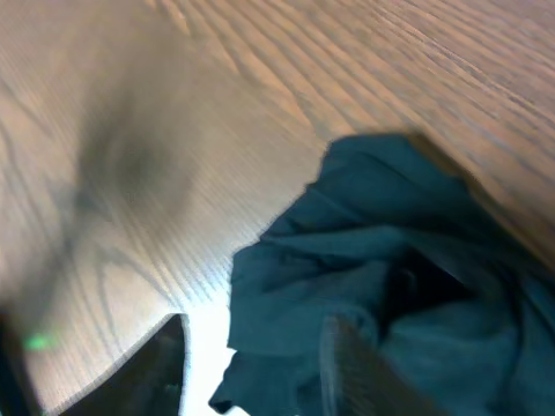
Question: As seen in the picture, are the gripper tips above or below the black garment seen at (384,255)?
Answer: below

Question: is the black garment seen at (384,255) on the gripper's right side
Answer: yes

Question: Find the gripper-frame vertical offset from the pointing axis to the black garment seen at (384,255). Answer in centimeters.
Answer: down by 4.7

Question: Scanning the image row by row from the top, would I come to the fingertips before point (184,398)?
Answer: yes

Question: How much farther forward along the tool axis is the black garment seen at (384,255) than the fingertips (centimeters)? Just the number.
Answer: 11.7

